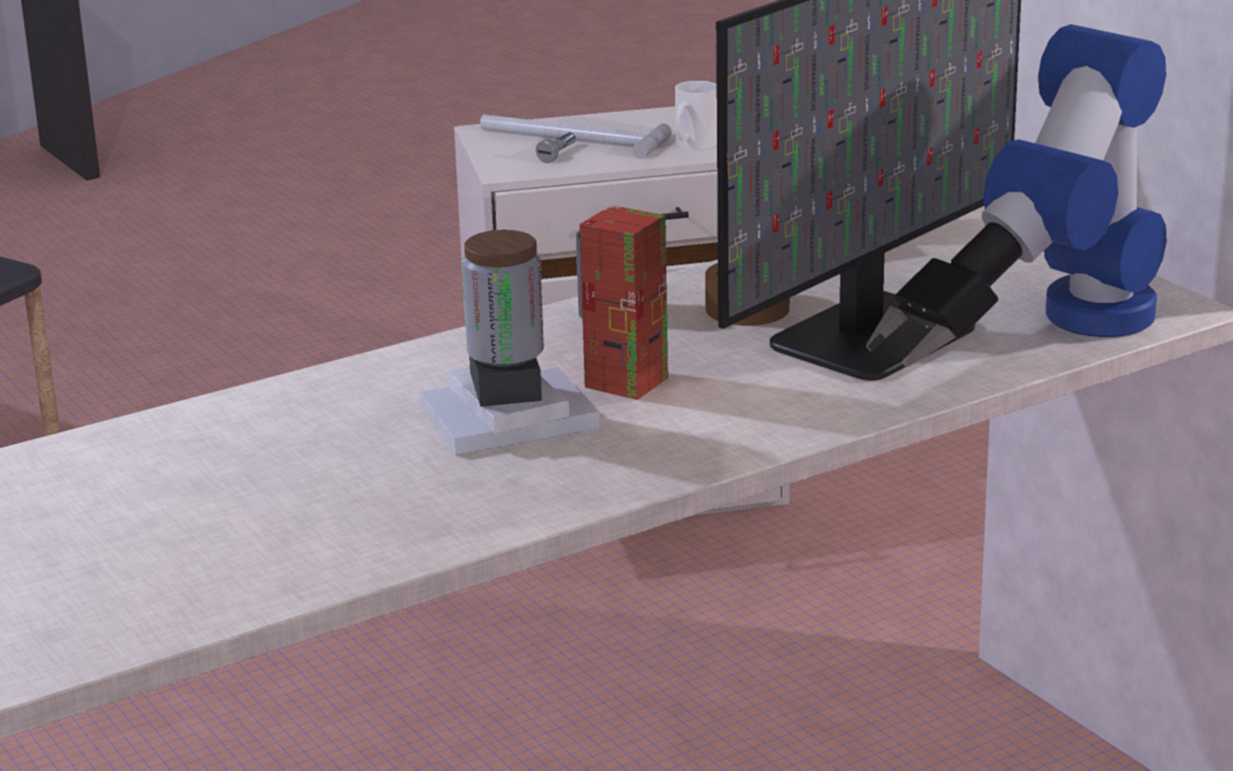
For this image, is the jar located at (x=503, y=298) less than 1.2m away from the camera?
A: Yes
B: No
B

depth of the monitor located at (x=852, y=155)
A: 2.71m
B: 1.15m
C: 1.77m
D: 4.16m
A

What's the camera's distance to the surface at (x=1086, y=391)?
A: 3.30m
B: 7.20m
A

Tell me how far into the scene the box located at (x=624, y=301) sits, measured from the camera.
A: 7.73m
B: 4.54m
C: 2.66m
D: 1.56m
C

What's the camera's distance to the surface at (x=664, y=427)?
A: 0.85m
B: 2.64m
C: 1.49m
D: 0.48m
B

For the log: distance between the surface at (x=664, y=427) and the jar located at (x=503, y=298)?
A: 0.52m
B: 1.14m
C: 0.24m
C

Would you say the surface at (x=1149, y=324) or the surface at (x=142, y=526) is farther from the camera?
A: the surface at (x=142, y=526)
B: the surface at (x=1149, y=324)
B

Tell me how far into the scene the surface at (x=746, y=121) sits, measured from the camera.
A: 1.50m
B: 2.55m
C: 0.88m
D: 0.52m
B

